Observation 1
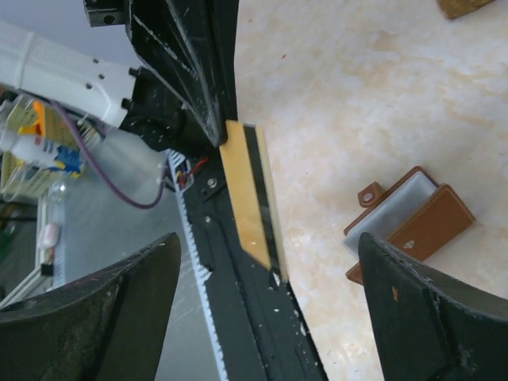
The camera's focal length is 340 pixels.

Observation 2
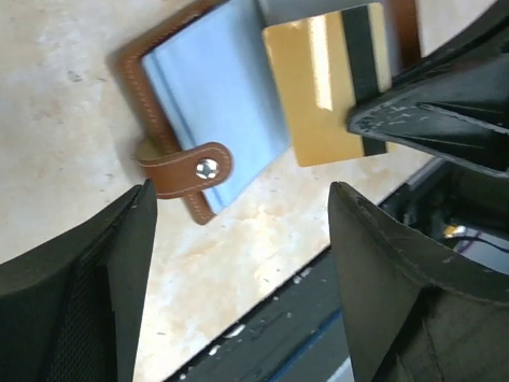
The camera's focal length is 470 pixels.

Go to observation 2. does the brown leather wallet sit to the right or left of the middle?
Left
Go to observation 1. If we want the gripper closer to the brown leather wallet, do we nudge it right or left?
Right
